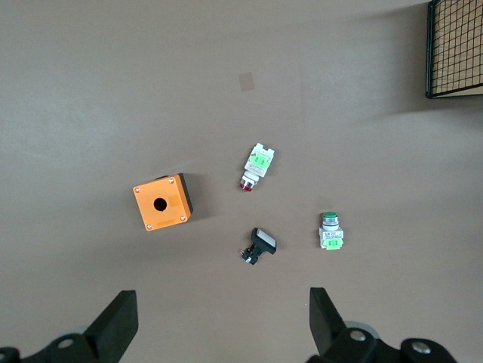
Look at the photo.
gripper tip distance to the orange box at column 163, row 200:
35 centimetres.
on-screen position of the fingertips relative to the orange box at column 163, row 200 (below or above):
Below.
